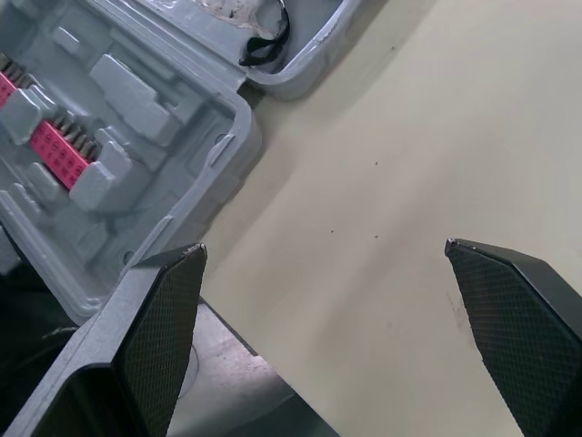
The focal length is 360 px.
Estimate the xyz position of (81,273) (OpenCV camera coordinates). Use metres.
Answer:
(-0.098, 0.026, 0.164)

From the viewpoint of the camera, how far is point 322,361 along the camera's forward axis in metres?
0.134

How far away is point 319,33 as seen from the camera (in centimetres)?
14.0

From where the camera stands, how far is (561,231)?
121 mm

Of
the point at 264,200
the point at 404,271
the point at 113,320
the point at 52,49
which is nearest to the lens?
the point at 113,320

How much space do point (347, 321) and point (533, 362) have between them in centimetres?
7.4

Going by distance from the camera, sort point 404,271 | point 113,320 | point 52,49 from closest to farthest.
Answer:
point 113,320
point 404,271
point 52,49

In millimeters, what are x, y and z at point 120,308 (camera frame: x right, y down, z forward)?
(-32, 17, 65)

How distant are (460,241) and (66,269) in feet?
0.544

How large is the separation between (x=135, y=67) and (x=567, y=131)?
0.625 feet

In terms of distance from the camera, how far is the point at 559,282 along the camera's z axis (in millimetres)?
69

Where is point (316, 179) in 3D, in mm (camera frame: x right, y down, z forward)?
(9, -16, 150)

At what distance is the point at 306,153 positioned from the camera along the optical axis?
0.154 metres

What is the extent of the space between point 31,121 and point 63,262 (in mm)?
80

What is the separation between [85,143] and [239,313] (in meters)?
0.122

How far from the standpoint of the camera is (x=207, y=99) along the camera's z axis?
0.516 feet

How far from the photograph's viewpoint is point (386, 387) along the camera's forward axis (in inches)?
4.99

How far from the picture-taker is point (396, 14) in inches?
6.06

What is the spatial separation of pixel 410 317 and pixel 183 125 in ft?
0.411

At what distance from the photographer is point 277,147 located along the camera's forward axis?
0.157m

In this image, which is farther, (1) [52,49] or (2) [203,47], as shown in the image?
(1) [52,49]

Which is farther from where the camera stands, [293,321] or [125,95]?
[125,95]

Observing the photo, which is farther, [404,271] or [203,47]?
[203,47]
